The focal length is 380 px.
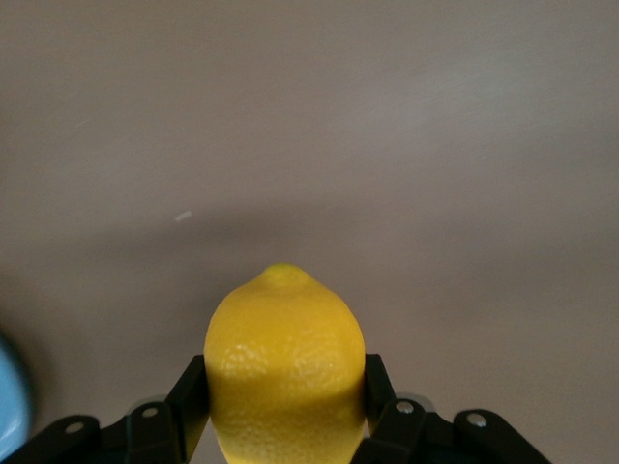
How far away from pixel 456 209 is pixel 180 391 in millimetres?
244

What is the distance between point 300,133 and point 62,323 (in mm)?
268

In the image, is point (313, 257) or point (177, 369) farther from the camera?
point (177, 369)

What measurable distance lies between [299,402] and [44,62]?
1.073 ft

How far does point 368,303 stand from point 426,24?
0.219 metres

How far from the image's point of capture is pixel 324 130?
29.0 centimetres

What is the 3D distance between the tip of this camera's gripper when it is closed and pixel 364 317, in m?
0.162

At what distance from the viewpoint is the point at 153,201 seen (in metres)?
0.307

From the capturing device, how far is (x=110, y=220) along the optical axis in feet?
1.022

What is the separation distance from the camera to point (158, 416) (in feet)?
0.360

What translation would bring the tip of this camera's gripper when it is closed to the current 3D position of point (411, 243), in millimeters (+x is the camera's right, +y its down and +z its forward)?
(91, -52, 138)

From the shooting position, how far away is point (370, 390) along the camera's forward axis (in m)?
0.128

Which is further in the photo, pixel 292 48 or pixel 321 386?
pixel 292 48

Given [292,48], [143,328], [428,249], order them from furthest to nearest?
[143,328], [428,249], [292,48]

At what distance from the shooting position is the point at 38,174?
1.009 ft

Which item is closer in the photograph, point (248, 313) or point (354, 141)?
point (248, 313)

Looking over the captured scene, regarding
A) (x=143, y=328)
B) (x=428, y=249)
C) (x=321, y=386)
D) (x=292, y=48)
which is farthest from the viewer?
(x=143, y=328)

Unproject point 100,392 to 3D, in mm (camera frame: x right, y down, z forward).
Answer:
(-194, 147, 340)

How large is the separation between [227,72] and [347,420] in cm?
25.7

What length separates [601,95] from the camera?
0.275 metres

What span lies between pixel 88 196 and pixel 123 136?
59 millimetres

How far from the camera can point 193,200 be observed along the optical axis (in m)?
0.305

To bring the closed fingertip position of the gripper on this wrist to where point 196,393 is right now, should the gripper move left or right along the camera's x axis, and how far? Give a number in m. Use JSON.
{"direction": "left", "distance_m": 0.030}

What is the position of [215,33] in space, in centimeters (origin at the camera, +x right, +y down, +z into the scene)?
(-7.3, -15.2, 28.2)

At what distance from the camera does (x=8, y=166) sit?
1.009ft

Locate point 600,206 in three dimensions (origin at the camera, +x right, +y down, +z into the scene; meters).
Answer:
(0.225, -0.021, 0.289)

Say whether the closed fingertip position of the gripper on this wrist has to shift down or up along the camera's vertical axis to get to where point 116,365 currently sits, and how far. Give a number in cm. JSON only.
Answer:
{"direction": "down", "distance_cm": 6.0}
